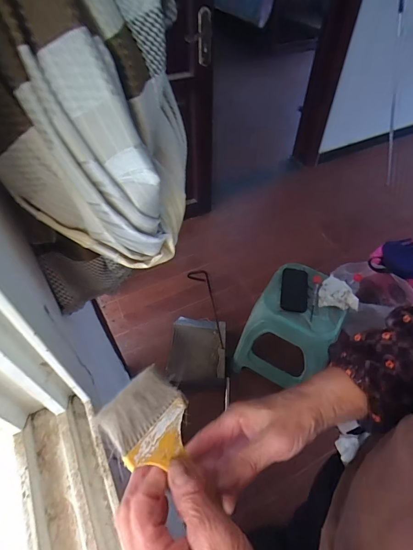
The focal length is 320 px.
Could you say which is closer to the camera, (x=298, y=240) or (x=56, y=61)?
(x=56, y=61)

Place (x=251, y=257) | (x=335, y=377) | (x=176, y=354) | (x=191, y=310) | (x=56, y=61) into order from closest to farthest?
(x=56, y=61), (x=335, y=377), (x=176, y=354), (x=191, y=310), (x=251, y=257)

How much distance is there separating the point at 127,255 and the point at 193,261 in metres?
1.448

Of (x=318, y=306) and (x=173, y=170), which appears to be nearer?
(x=173, y=170)

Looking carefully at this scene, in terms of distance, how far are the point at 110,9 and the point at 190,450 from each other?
33.8 centimetres

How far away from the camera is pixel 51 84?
0.184 metres

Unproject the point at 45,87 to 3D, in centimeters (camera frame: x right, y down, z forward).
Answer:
(-9.3, -10.8, 18.4)

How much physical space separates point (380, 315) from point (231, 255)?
818 mm

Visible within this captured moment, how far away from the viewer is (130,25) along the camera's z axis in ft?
0.687

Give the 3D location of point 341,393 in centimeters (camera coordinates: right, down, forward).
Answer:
(12.8, 11.3, 30.5)

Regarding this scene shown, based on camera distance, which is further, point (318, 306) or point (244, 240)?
point (244, 240)

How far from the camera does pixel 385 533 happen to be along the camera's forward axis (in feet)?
0.629

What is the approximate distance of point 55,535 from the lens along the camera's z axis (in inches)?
11.53

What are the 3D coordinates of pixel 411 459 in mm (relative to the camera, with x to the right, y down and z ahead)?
(118, 106, 184)

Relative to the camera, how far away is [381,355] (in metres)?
0.309

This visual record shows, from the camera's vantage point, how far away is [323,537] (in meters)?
0.334

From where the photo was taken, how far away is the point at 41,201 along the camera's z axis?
0.850ft

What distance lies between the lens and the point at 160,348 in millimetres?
1485

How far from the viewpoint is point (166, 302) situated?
167.1cm

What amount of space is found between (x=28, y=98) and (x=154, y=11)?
105 mm

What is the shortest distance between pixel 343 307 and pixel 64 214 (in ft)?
3.081

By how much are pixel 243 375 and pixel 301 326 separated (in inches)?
23.91

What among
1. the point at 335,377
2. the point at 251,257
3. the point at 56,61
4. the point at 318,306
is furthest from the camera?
the point at 251,257
